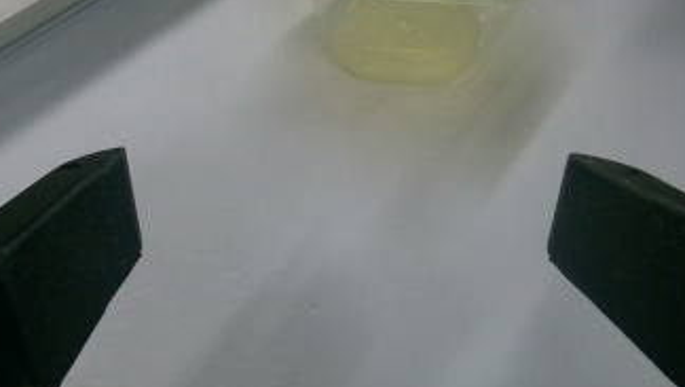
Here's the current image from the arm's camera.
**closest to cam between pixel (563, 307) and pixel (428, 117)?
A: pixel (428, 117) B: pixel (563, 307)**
B

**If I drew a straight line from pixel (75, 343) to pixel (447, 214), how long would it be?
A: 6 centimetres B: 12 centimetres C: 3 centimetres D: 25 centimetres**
B

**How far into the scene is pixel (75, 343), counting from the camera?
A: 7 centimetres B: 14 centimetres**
A

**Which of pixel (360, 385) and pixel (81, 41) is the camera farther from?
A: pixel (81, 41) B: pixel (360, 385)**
A

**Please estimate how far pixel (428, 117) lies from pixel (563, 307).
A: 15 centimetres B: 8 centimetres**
B

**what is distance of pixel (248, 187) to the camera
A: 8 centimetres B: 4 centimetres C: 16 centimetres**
C

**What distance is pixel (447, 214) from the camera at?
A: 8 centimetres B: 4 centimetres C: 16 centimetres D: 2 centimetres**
C

